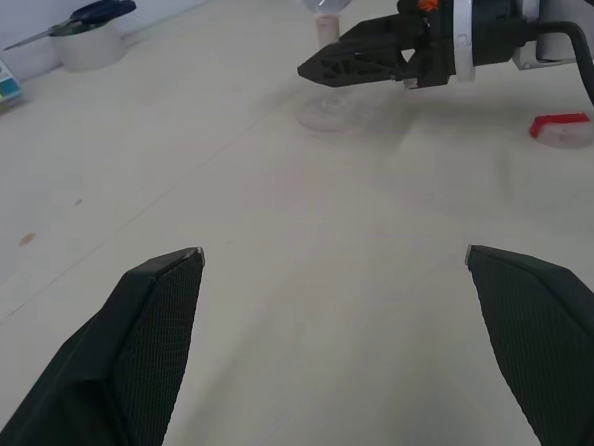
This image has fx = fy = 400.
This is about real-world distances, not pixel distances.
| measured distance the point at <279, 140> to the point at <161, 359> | 26.2 centimeters |
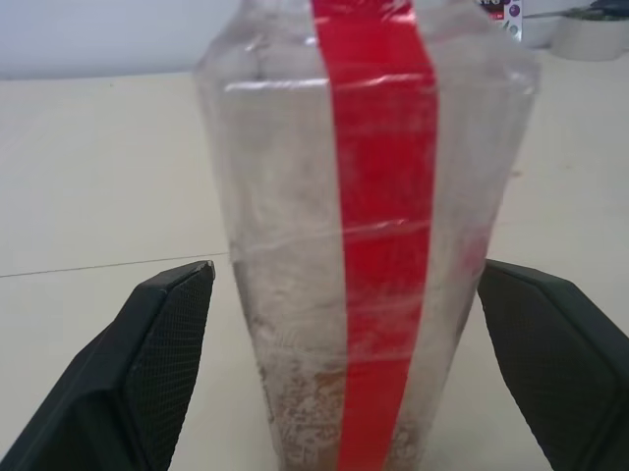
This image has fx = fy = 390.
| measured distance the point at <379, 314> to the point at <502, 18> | 54.8 centimeters |
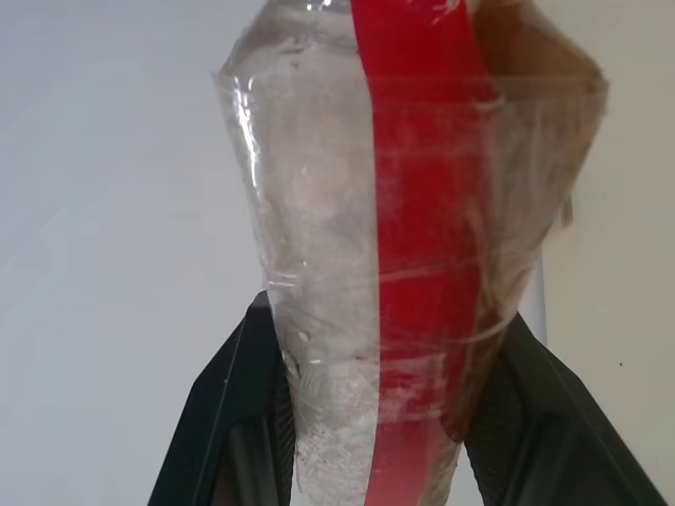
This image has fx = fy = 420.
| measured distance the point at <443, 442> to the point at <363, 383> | 2.2 centimeters |
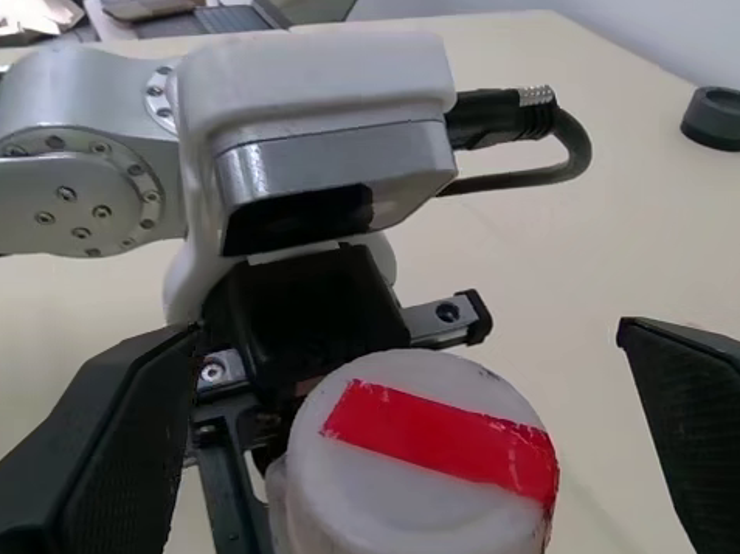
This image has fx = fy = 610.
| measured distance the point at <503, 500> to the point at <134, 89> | 16.7 centimeters |
